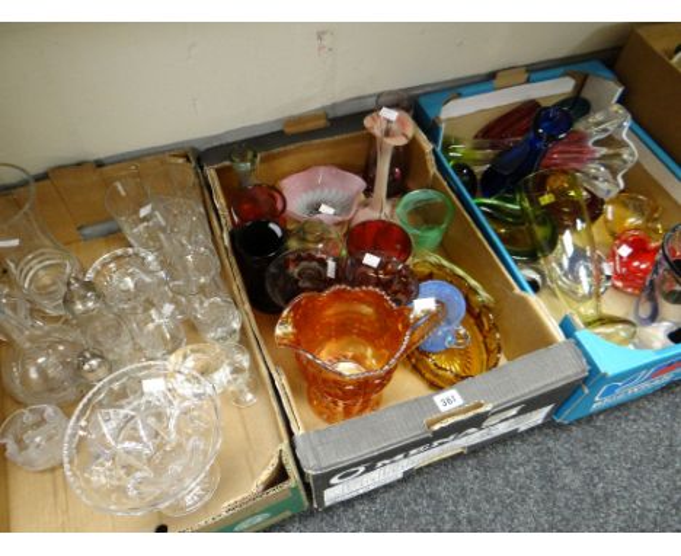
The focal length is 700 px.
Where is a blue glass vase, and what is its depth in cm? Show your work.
Pixel: (526, 153)
Endpoints: (483, 195), (566, 111)
Apparent size = √((566 - 483)² + (195 - 111)²) = 118 px
Physical size ≈ 16.6 cm
Distance = focal length · physical size / apparent size = 700 · 16.6 / 118 = 98.5 cm
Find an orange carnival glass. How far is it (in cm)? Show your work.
Pixel: (351, 344)
Endpoints: (300, 368), (440, 303)
Apparent size = √((440 - 300)² + (368 - 303)²) = 154 px
Physical size ≈ 17.9 cm
Distance = focal length · physical size / apparent size = 700 · 17.9 / 154 = 81.4 cm
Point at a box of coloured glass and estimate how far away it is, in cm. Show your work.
Pixel: (379, 325)
Endpoints: (230, 144), (483, 444)
Apparent size = √((483 - 230)² + (444 - 144)²) = 392 px
Physical size ≈ 47.5 cm
Distance = focal length · physical size / apparent size = 700 · 47.5 / 392 = 84.8 cm
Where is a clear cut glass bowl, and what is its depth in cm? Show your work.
Pixel: (144, 441)
Endpoints: (73, 488), (216, 396)
Apparent size = √((216 - 73)² + (488 - 396)²) = 170 px
Physical size ≈ 19.2 cm
Distance = focal length · physical size / apparent size = 700 · 19.2 / 170 = 79.1 cm
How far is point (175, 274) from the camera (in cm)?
88.1
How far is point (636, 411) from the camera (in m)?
0.991
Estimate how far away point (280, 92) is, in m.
0.928
